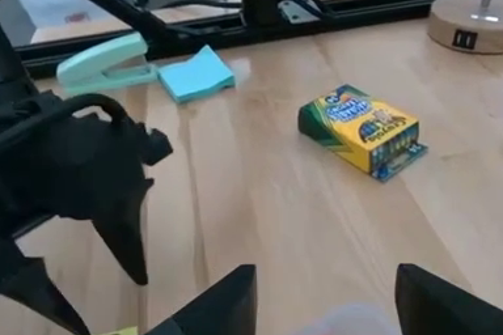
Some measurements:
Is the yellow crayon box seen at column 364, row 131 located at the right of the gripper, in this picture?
yes
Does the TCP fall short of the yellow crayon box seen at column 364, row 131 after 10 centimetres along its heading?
yes
